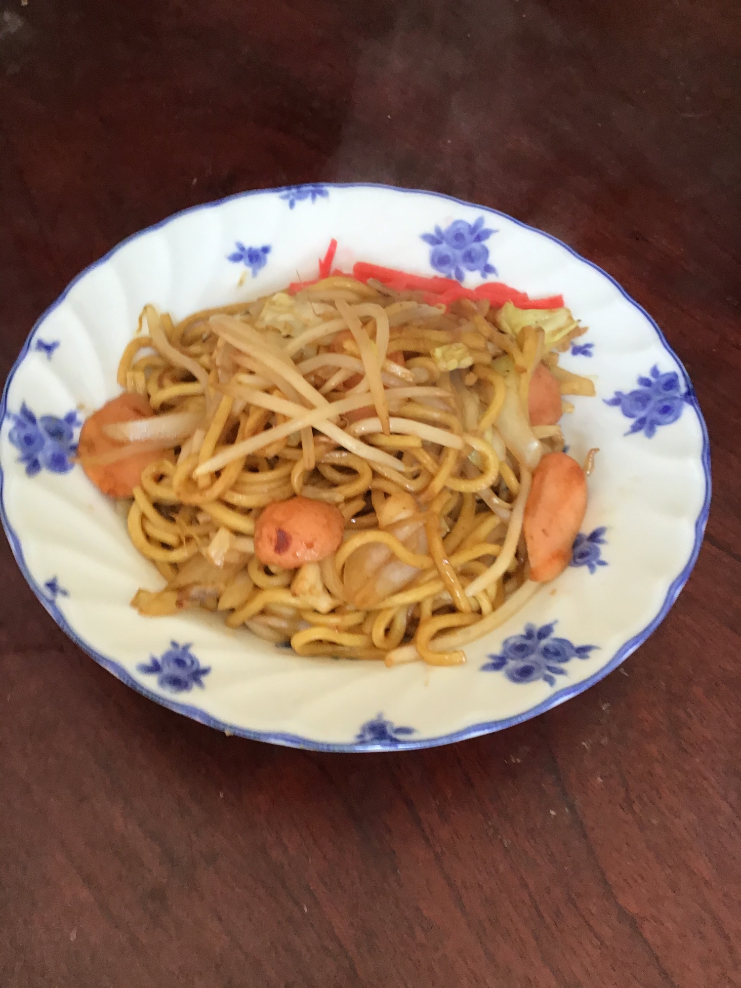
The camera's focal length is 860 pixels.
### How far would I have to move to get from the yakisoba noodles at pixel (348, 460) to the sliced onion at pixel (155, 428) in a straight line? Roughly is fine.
It's about 0.06 meters.

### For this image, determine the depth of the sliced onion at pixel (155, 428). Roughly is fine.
0.28 meters from the camera.

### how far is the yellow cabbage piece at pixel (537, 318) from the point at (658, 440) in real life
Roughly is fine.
About 0.06 meters apart.

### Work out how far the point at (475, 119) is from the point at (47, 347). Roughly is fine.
~0.24 meters

